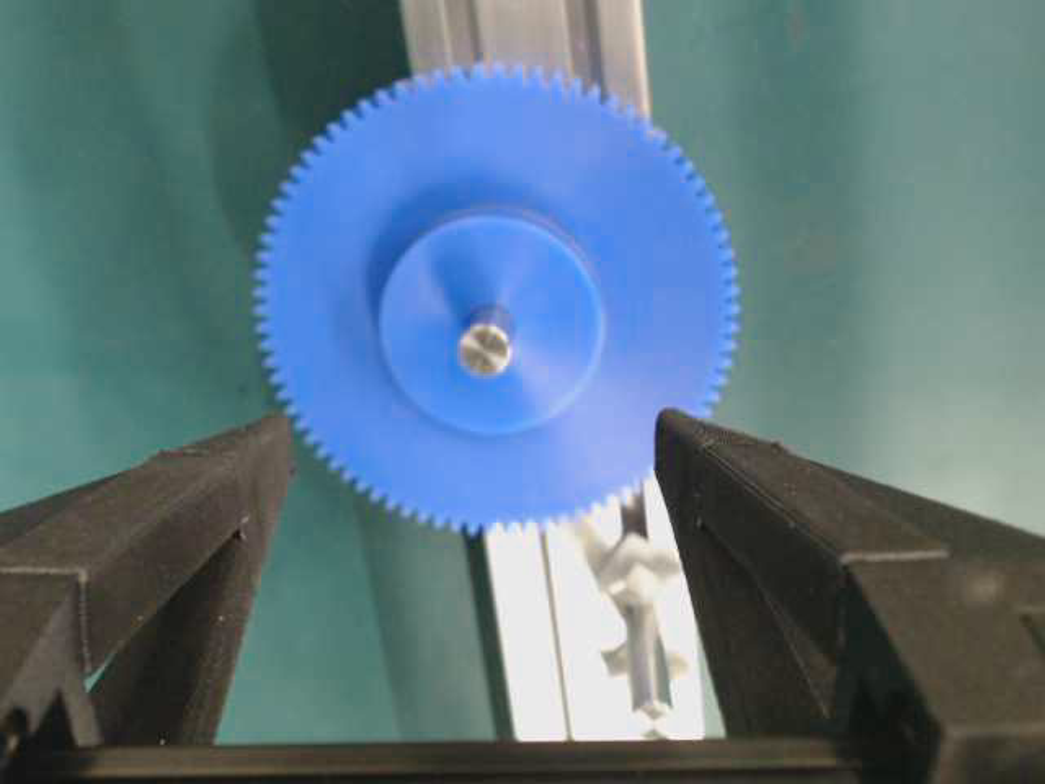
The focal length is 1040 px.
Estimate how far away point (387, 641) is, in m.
0.341
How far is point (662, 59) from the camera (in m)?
0.282
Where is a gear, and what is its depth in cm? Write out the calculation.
Pixel: (345, 311)
Endpoints: (328, 459), (657, 130)
Apparent span = sqrt((657 - 328)^2 + (459 - 130)^2) = 465 px
True span ≈ 11.2 cm
Depth = focal length * true span / apparent span = 1040 * 11.2 / 465 = 25.0 cm
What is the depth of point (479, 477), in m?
0.257
